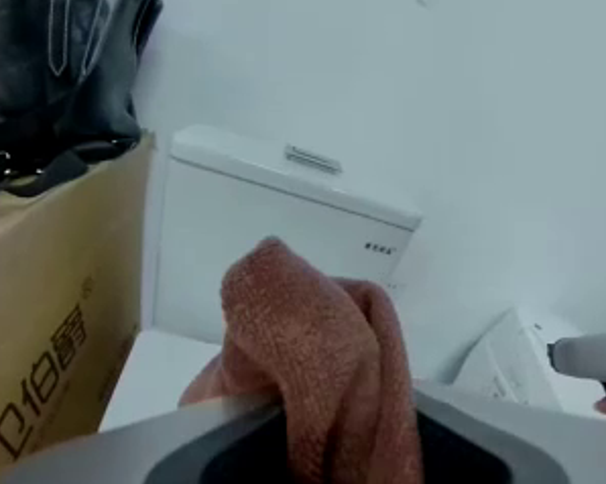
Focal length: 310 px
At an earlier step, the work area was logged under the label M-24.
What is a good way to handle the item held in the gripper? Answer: Grip a fold firmly
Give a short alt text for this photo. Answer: Gripper holding a reddish-brown cloth by a white chest
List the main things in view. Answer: Cloth, white chest with lid, cardboard box, black bag, gripper
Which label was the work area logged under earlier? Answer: The work area was logged under the label M-24.
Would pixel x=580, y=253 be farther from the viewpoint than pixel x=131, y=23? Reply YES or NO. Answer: YES.
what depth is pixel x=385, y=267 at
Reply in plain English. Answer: The depth is 44.9 centimetres.
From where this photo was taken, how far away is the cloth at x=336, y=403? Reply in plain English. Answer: The depth is 7.6 centimetres.
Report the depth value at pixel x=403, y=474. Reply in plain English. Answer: That's 6.5 centimetres.
